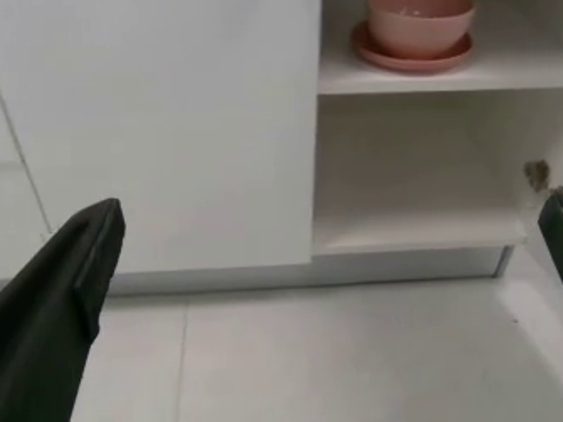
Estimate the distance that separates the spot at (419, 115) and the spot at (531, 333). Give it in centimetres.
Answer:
48.7 cm
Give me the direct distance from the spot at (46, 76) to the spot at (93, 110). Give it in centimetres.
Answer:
6.3 cm
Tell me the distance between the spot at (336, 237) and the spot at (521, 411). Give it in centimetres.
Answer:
38.3 cm
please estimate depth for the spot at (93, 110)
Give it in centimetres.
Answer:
70.0 cm
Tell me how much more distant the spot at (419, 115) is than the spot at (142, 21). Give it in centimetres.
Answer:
49.0 cm
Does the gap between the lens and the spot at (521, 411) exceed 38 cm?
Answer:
yes
